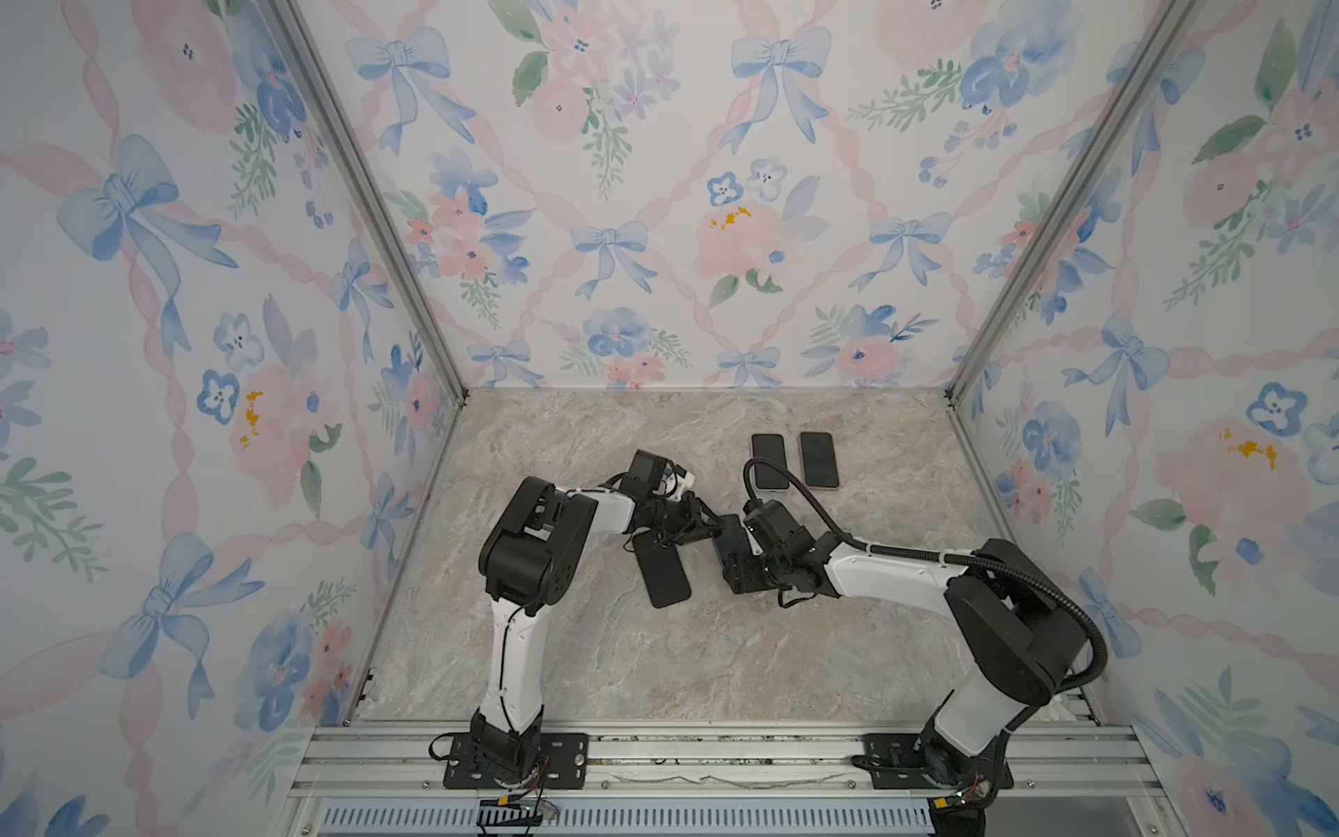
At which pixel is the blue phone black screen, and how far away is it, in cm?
(769, 450), 112.2 cm
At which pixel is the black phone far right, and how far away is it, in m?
(819, 470), 1.086 m
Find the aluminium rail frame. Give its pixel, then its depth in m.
(1114, 762), 0.775 m
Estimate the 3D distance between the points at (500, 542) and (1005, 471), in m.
1.03
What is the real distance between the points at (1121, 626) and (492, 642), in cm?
92.5
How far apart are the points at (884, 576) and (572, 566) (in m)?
0.35
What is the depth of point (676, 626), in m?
0.89
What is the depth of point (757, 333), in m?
1.16
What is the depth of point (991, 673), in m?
0.50
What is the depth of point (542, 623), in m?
0.58
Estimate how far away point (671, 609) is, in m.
0.91
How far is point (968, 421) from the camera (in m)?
1.24
